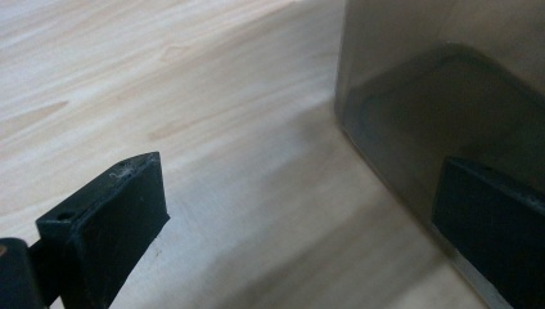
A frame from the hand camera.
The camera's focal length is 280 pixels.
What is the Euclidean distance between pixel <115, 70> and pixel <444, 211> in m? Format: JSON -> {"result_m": 0.203}
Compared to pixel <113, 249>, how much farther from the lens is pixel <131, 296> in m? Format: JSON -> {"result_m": 0.059}
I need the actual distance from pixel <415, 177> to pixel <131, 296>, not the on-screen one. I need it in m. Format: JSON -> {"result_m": 0.135}
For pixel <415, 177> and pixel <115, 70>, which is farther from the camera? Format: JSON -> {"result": "pixel <115, 70>"}
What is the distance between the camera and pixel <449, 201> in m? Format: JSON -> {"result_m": 0.079}
